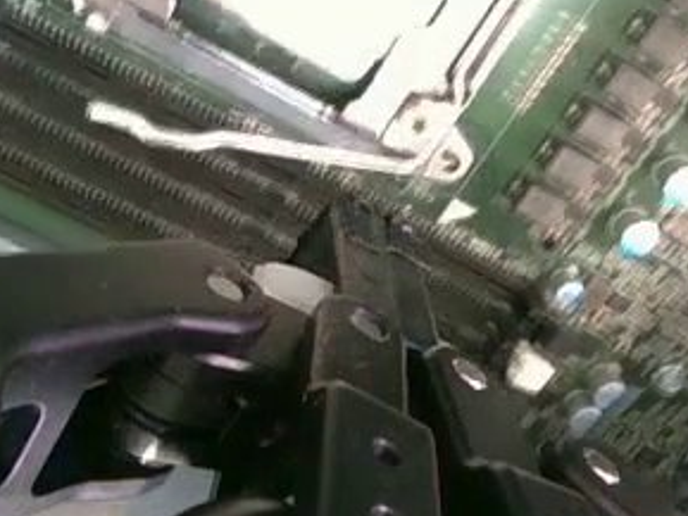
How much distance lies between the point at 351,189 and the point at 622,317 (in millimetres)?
75

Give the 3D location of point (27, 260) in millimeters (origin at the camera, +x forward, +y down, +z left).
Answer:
(95, 0, 32)

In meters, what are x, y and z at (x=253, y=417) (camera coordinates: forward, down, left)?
(0.111, 0.019, 0.011)

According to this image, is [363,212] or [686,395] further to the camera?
[686,395]

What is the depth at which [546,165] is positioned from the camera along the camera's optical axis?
8.14 inches

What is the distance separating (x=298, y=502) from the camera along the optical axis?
0.272 ft

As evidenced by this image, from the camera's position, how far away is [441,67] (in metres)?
0.195

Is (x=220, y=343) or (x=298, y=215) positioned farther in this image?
(x=298, y=215)

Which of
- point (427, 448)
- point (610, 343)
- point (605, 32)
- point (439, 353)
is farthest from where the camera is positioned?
point (610, 343)

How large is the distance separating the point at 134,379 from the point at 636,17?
139mm

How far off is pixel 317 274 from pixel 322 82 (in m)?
0.066

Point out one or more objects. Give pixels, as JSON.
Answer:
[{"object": "thin wire lever", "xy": [270, 146]}]

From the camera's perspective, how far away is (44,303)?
9.0cm

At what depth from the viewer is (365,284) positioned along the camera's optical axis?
135mm

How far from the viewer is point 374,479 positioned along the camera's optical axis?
0.282ft

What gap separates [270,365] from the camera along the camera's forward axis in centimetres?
11.0

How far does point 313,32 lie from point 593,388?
0.372 ft

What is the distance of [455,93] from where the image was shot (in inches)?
7.80
